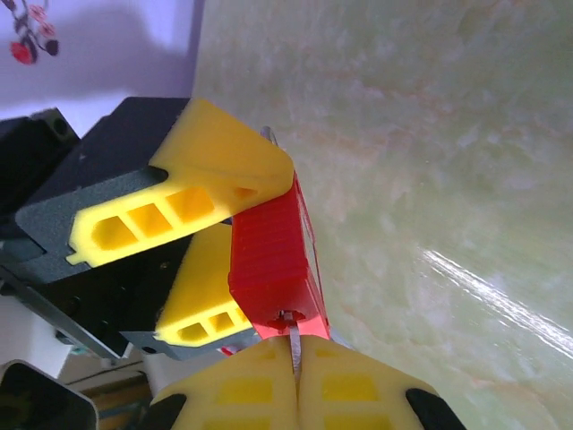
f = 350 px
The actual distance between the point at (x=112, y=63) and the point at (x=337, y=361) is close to 65.8 cm.
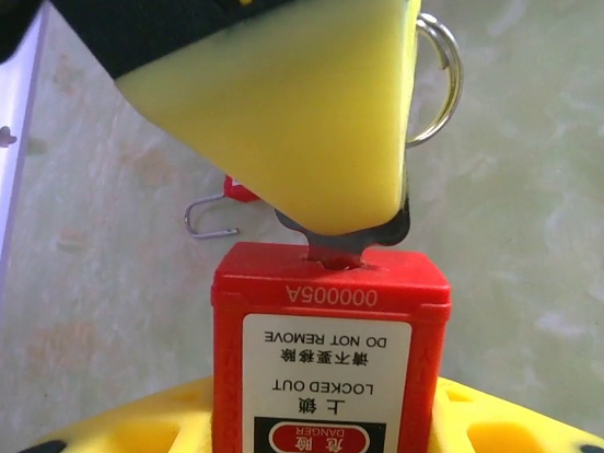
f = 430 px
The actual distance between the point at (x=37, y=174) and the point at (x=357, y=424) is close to 58.9 cm.
